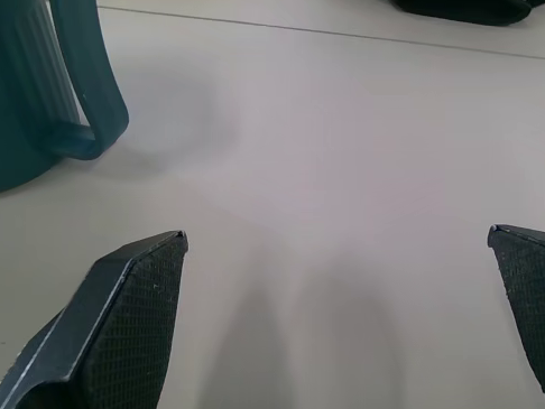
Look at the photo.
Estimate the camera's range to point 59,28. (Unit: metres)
I'd estimate 0.139m.
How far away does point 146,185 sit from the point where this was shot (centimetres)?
It's 16.9cm away.
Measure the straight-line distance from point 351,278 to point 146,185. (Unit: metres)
0.084m or so.
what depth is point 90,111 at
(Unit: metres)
I'd estimate 0.153m.
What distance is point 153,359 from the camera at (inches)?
Close to 3.0in.
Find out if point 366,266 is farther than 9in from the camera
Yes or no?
no
